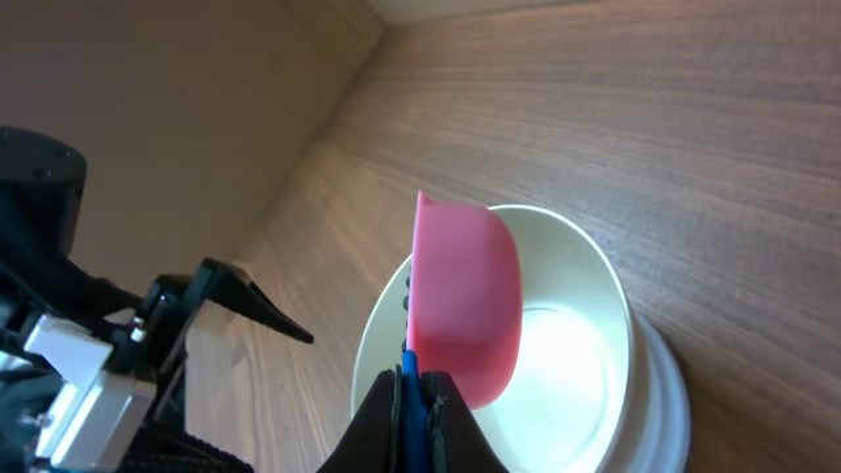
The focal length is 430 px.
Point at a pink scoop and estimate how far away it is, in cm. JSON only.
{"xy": [465, 291], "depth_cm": 12.7}
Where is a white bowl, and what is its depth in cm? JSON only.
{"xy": [553, 421], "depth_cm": 23.2}
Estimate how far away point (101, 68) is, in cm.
69.4
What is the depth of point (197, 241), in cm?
86.5
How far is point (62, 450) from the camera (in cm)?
17.3
